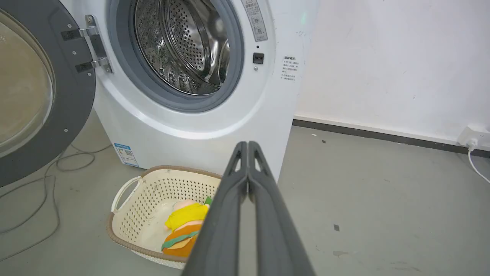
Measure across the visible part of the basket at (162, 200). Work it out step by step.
Actual span: about 24.9 cm
Opposite edges: (139, 255), (177, 166)
Span in pixels = sqrt((177 - 139)^2 + (255 - 166)^2) = 97 px
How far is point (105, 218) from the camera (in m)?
0.602
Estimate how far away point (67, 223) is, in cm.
58.2
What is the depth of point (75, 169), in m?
0.764
